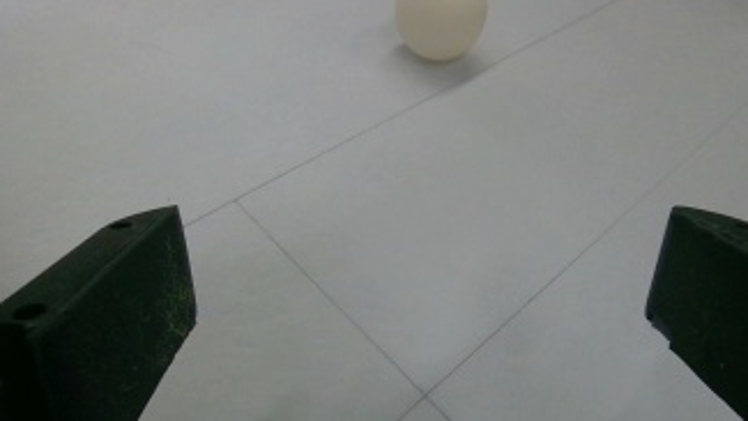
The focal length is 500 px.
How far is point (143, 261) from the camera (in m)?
0.079
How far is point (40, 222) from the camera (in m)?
0.158
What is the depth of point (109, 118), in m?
0.191
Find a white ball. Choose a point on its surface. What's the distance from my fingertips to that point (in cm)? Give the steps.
Where the fingertips would meet: pixel (410, 249), depth ≈ 10.8 cm
White ball: pixel (438, 19), depth ≈ 20.4 cm
Ahead = object depth − fingertip depth = 20.4 − 10.8 = 9.6 cm
Right of the fingertips ≈ 1.6 cm
Down from the fingertips ≈ -9.9 cm
Straight-line distance = √(ahead² + right² + down²) = √(9.6² + 1.6² + (-9.9)²) = 13.9 cm
